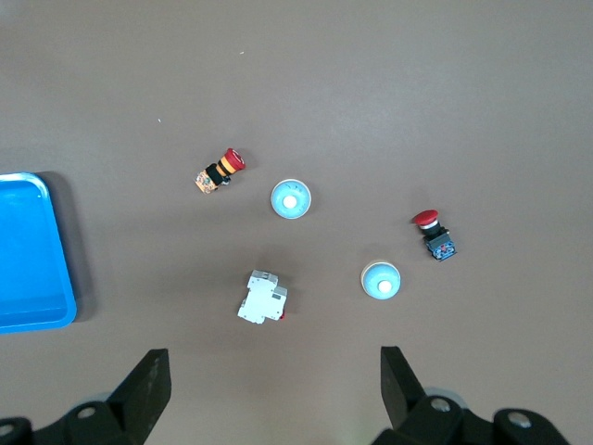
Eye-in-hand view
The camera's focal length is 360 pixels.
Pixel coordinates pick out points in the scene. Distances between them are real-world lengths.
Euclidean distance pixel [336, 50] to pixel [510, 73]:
267mm
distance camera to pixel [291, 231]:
596mm
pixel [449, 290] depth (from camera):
608mm
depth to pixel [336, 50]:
540mm
